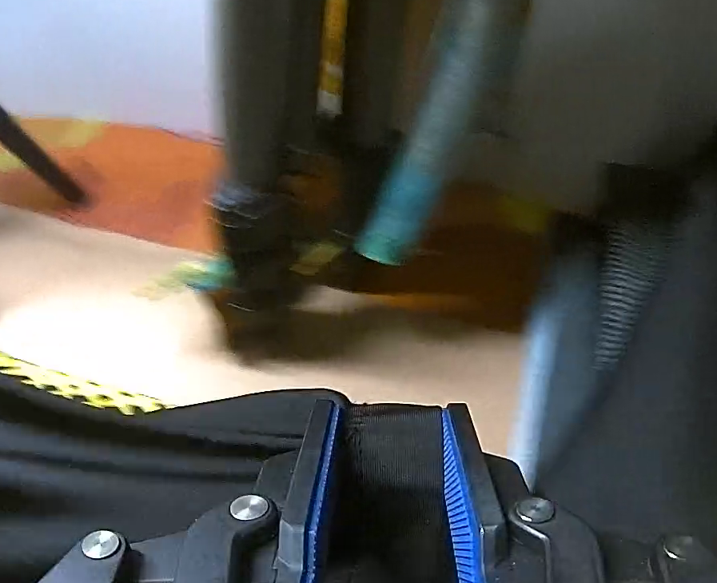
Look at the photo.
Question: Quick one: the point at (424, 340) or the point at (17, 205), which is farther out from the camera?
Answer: The point at (17, 205).

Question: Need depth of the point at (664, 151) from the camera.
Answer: 0.193 metres.

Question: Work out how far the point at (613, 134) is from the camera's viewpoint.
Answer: 0.198 metres.

